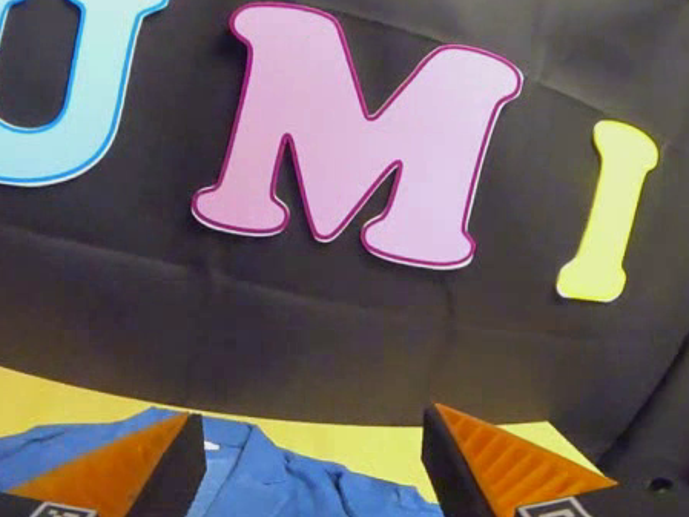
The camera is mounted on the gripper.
### Depth reading at the spot at pixel 642,114?
673 mm.

### Tell me the distance between the camera and the spot at pixel 405,174.
About 609 mm.

### What's the 3D distance the spot at pixel 642,114 to the spot at pixel 204,273?
I get 736 mm.

### How far from the spot at pixel 392,55 is the spot at pixel 405,174?
About 171 mm.

### From the camera, how far is the spot at pixel 392,55?
Its depth is about 556 mm.

